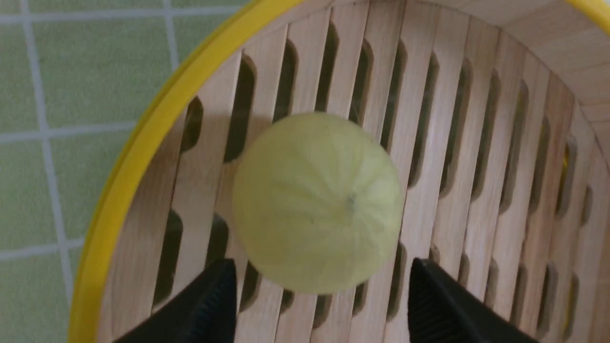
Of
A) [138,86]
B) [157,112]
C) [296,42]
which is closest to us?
[157,112]

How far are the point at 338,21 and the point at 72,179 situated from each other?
115mm

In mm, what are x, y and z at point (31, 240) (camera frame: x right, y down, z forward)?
(-102, 23, 160)

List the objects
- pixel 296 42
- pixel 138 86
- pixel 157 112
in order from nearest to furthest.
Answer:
pixel 157 112 → pixel 296 42 → pixel 138 86

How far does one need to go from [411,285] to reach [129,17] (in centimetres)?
14.3

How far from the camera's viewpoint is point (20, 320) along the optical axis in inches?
6.24

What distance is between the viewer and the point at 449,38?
0.543ft

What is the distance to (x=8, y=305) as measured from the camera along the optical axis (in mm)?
157

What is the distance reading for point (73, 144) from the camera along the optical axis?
0.164m

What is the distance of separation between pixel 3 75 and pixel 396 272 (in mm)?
164

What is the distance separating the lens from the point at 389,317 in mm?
169

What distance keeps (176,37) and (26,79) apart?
56 millimetres

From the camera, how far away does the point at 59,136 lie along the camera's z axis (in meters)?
0.162

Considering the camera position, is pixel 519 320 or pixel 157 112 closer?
pixel 157 112

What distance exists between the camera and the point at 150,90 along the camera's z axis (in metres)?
0.172

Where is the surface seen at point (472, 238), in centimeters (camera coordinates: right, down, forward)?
(6.7, 2.5, 17.6)

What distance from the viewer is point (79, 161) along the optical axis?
164 millimetres

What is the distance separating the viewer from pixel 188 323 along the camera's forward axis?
85 mm

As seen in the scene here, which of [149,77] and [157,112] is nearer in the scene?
[157,112]

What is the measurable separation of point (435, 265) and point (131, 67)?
13.5 centimetres

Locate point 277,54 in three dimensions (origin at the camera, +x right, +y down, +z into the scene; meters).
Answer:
(-0.010, -0.041, 0.142)

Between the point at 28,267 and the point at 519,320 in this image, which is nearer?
the point at 28,267
